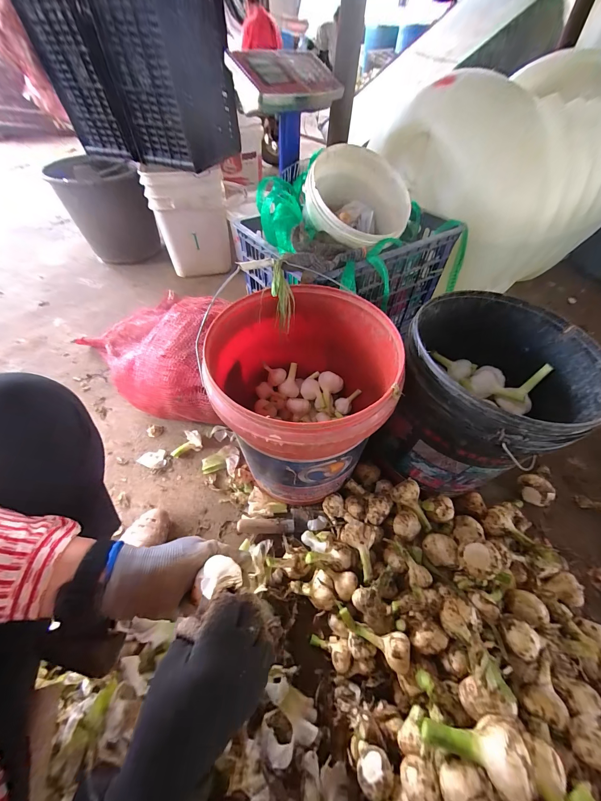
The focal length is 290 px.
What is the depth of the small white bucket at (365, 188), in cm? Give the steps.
Opposite edges: (304, 202), (411, 202)
Physical size ≈ 23.9 cm
Size in the image = 411 − 304 = 107 px
Depth = focal length × physical size ÷ size in the image = 290 × 23.9 ÷ 107 = 64.8 cm
